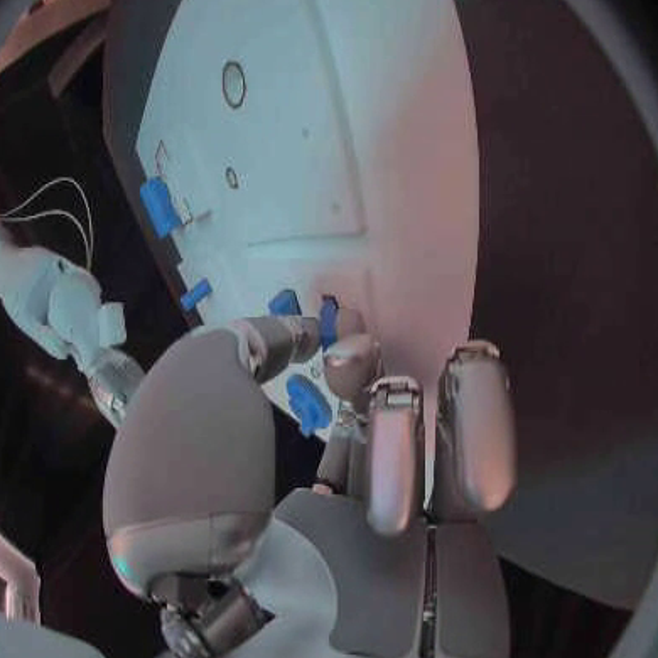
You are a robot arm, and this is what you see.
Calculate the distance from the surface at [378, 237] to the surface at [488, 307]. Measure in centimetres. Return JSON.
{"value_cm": 5.8}
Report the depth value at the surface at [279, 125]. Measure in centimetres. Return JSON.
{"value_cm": 10.0}
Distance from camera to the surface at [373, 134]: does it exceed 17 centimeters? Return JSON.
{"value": false}
